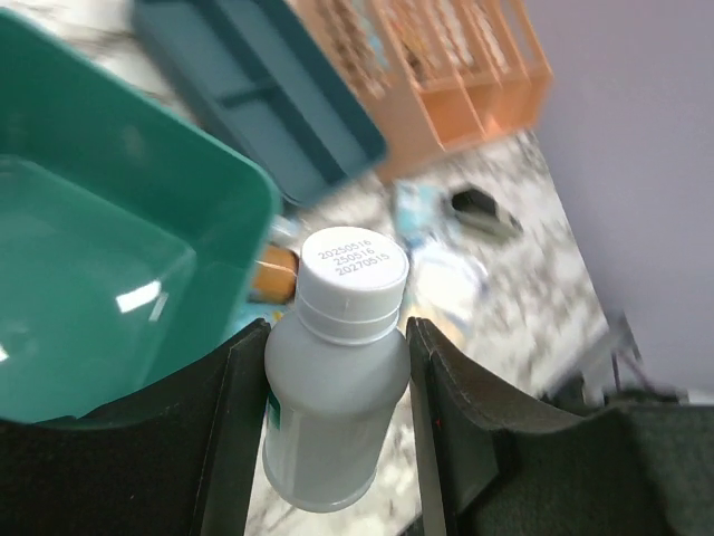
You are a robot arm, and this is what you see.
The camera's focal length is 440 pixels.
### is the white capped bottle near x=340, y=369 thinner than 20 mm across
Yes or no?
No.

